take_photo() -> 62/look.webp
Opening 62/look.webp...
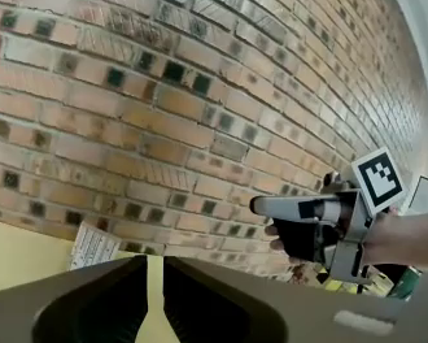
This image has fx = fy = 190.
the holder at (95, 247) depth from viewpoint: 332 millimetres.
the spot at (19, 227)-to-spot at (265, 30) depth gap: 157 millimetres.
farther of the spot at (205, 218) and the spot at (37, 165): The spot at (205, 218).
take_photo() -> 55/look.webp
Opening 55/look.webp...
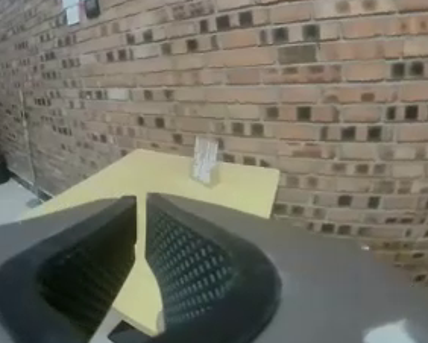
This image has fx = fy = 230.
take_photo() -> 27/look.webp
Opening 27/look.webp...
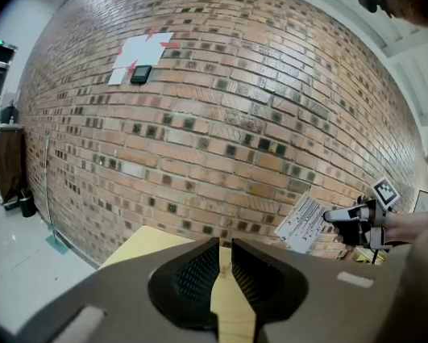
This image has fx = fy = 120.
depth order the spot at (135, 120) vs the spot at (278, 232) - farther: The spot at (135, 120).
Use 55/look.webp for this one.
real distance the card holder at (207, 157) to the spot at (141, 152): 380 millimetres.
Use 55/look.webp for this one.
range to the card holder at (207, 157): 757 millimetres.
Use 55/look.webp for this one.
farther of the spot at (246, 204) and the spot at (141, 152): The spot at (141, 152).
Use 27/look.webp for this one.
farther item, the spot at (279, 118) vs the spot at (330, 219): The spot at (279, 118).
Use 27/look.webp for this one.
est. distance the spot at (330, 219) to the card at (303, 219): 64 millimetres.
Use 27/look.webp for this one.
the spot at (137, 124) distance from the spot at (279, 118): 594 millimetres.
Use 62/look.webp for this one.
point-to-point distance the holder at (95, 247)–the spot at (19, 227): 263 millimetres.
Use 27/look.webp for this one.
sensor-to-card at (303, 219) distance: 238 millimetres.
